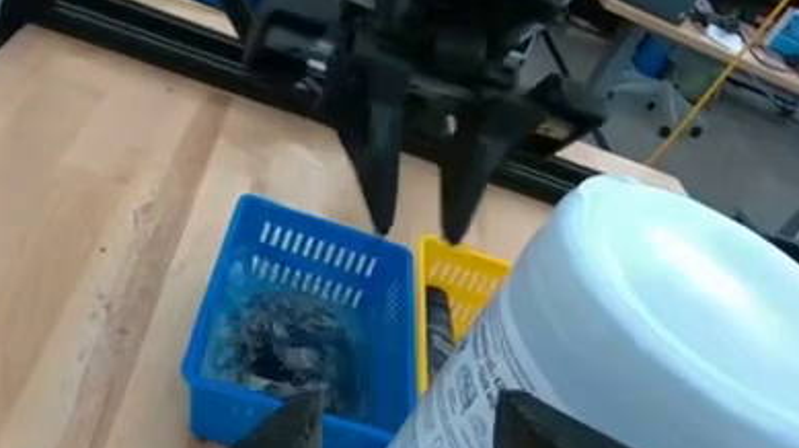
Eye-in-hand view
Straight-line distance, gripper fingertips to the white canister located at (648, 403) in centimeters? No need to be exact. Spell it out.
Answer:
Seven centimetres.
